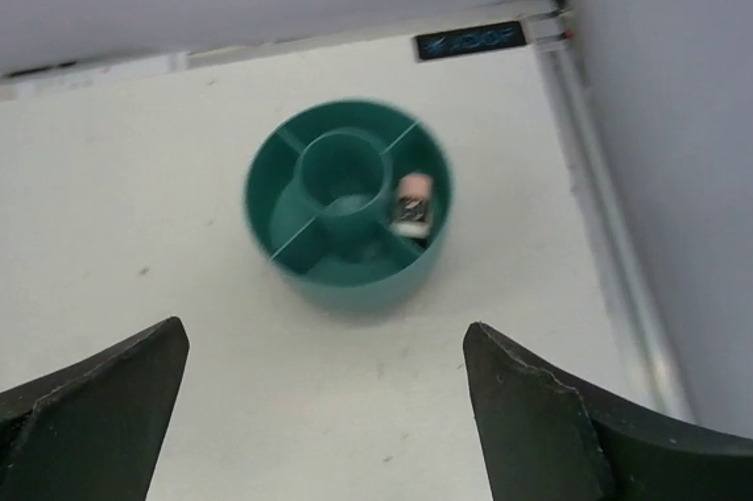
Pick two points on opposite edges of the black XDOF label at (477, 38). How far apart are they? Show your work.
True span: about 10.5 cm
Edges: (417, 48), (522, 32)
Apparent span = sqrt((522 - 417)^2 + (48 - 32)^2) = 106 px
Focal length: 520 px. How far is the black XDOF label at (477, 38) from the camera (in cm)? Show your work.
Distance = focal length * true span / apparent span = 520 * 10.5 / 106 = 51.5 cm
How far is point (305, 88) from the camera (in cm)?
51.2
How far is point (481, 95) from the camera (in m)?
0.489
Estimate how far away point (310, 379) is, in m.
0.420
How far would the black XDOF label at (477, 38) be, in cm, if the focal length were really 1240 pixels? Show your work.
Distance = focal length * true span / apparent span = 1240 * 10.5 / 106 = 122.8 cm
